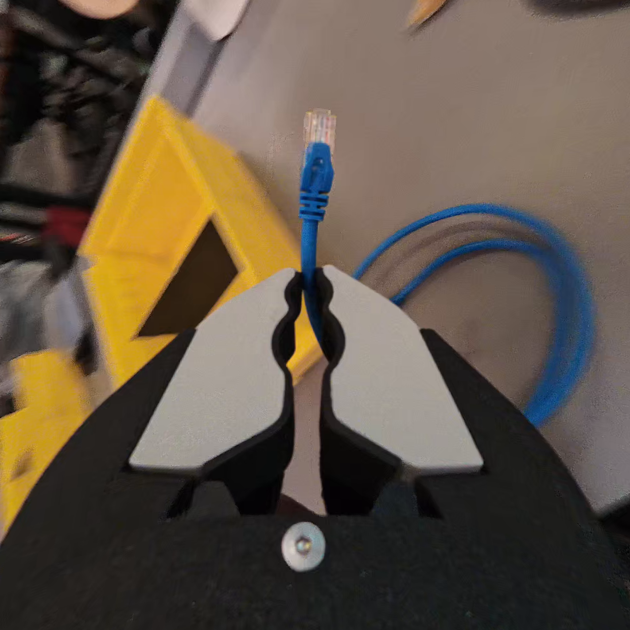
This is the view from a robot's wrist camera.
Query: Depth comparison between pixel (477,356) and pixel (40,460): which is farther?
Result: pixel (40,460)
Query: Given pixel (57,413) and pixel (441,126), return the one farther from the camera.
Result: pixel (57,413)
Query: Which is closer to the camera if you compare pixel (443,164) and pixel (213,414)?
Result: pixel (213,414)
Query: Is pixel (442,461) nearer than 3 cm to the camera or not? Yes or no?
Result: No.
